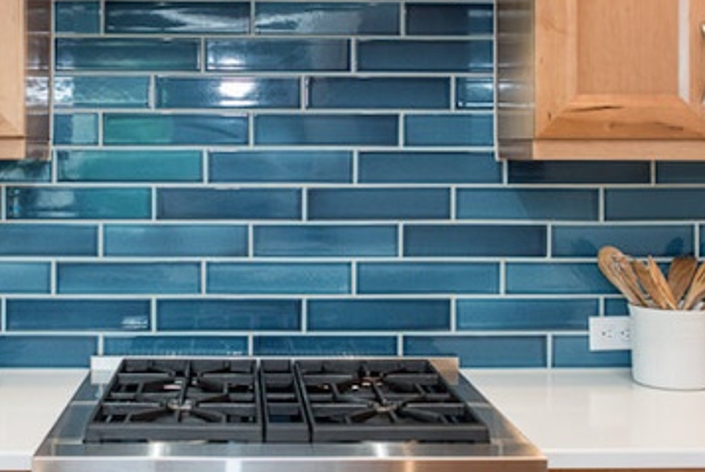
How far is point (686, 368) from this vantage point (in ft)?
7.02

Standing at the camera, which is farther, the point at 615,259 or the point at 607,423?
the point at 615,259

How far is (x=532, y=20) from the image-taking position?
198 centimetres

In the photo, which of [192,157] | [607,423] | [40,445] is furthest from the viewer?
[192,157]

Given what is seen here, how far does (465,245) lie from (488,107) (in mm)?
301

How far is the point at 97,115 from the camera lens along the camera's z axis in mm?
2134

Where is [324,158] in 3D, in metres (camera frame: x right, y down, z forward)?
(-0.06, -0.17, 2.21)

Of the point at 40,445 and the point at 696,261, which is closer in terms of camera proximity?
the point at 40,445

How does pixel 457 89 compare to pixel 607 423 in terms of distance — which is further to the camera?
pixel 457 89

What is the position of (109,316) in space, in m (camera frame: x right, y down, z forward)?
(-0.53, 0.18, 2.15)

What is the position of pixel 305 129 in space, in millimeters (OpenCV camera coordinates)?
(-105, -230, 2201)

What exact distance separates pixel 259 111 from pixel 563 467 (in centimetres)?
98

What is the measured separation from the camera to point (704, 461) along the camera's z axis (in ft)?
5.49

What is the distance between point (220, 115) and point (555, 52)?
2.28 ft

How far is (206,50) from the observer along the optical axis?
2155mm

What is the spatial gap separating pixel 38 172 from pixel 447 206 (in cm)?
89

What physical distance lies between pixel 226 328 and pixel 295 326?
151mm

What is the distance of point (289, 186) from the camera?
220 centimetres

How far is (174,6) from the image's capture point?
2.14 m

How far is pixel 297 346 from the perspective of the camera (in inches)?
87.6

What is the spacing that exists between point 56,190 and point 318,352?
67cm

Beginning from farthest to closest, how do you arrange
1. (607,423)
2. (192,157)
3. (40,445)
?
(192,157)
(607,423)
(40,445)

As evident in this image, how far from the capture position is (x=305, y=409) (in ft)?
5.78
